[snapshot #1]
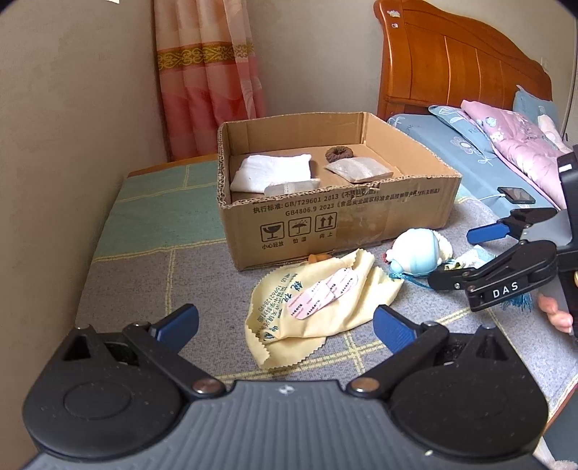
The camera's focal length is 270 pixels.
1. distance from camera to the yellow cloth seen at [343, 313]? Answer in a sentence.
Looking through the camera, the yellow cloth seen at [343, 313] is about 22 cm away.
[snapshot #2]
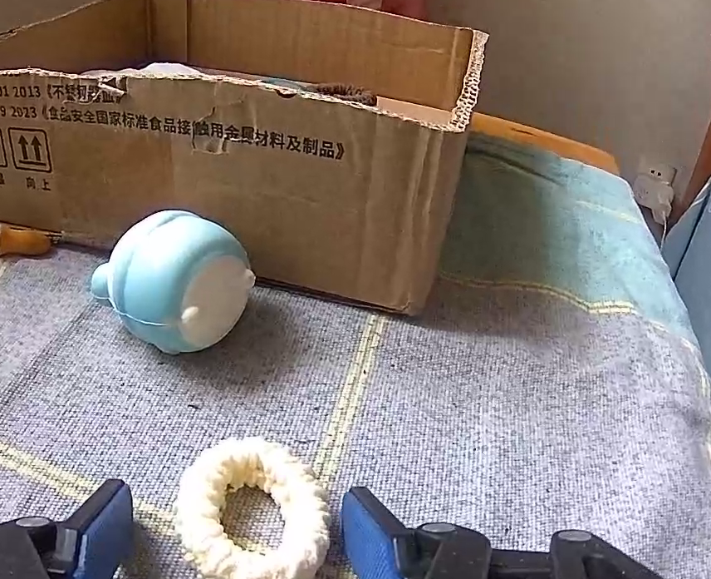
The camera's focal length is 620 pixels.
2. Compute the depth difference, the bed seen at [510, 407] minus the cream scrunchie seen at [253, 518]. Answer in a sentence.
The camera's distance to the bed seen at [510, 407] is greater than its distance to the cream scrunchie seen at [253, 518] by 5 cm.
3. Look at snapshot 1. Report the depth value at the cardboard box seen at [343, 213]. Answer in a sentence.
The camera sees the cardboard box seen at [343, 213] at a depth of 24 cm.
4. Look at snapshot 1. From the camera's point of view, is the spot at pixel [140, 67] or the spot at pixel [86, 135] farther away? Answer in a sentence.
Comparing the spot at pixel [140, 67] and the spot at pixel [86, 135], the more distant object is the spot at pixel [140, 67].
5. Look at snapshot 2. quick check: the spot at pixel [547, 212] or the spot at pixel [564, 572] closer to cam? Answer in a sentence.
Looking at the spot at pixel [547, 212] and the spot at pixel [564, 572], the camera sits closer to the spot at pixel [564, 572].
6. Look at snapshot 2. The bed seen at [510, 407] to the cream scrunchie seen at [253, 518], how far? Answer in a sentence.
Going straight from the bed seen at [510, 407] to the cream scrunchie seen at [253, 518] covers 10 cm.
